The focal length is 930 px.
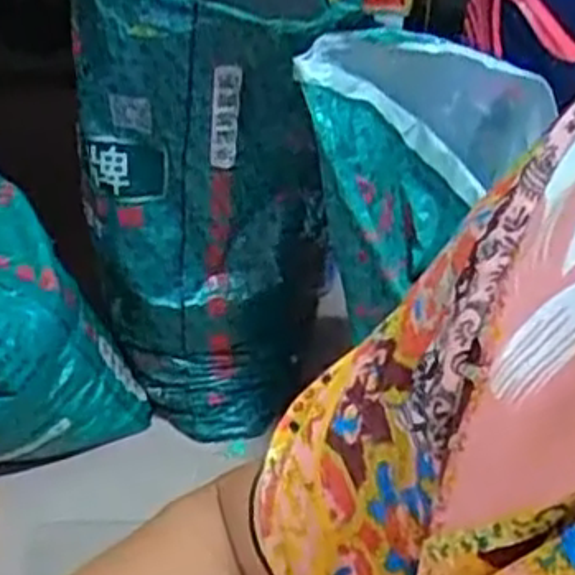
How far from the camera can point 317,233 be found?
1.252 m

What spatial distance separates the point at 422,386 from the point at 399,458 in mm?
23

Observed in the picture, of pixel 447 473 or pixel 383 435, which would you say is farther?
pixel 383 435

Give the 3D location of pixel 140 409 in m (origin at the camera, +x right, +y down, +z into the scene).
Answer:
(-0.203, 0.168, 1.265)

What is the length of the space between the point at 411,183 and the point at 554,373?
2.724ft

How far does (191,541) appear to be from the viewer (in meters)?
0.364

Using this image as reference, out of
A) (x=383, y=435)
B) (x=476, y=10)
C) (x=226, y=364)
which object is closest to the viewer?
(x=383, y=435)

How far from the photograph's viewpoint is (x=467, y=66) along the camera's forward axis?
1035 mm

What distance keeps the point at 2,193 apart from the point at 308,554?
964 millimetres

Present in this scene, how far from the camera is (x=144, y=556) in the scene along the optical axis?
0.354 meters

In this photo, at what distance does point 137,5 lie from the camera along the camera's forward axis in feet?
3.129

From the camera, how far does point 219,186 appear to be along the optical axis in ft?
3.641

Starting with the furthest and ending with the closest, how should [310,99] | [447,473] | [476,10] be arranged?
[476,10]
[310,99]
[447,473]

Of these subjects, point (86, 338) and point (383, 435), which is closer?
point (383, 435)

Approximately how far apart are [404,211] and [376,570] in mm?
789

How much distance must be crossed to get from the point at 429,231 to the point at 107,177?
0.385 m

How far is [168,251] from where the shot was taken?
1161 millimetres

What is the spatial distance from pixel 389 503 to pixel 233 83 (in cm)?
78.8

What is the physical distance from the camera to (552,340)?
0.762 feet

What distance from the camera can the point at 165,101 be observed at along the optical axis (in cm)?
102.6

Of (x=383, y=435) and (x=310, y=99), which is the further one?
(x=310, y=99)

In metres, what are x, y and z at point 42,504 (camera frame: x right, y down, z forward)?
(-0.336, 0.298, 1.246)

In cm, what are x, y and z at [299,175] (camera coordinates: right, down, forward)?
(1.3, -13.9, 115.6)
